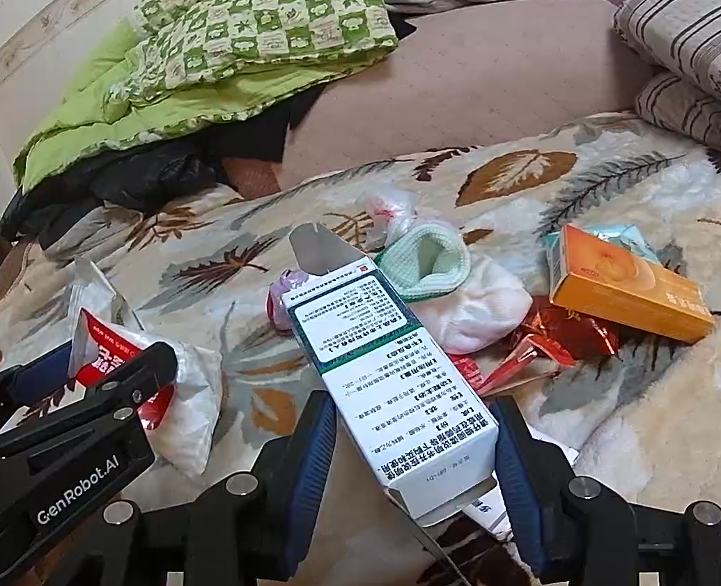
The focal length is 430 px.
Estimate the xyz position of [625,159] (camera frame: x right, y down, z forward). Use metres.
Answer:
(0.289, -0.149, 0.391)

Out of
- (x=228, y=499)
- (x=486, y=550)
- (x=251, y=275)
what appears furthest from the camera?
(x=251, y=275)

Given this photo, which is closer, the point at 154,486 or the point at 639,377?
the point at 639,377

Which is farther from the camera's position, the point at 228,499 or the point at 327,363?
the point at 327,363

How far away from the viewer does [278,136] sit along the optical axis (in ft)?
1.949

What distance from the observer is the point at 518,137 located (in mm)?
563

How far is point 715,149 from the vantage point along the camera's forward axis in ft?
1.188

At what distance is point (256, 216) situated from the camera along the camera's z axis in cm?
52.4

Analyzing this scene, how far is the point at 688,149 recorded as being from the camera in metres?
0.379

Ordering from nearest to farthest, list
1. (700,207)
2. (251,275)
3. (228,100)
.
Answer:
(700,207) < (251,275) < (228,100)

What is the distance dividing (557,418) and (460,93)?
49.7 cm

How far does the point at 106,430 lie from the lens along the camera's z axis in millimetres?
107

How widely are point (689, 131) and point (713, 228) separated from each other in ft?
0.816

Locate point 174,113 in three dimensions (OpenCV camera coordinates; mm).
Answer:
(-281, -260, 552)

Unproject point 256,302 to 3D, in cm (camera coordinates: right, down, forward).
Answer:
(-8.5, 0.7, 34.2)

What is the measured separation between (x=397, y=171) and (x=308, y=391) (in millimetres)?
338

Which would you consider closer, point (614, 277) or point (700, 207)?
point (614, 277)

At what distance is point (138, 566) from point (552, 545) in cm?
7.5

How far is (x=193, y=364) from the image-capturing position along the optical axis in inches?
7.80

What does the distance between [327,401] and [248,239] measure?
386 mm

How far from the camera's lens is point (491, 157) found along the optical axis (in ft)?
1.596

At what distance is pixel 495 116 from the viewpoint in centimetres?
55.3

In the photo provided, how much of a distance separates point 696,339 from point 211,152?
25.35 inches
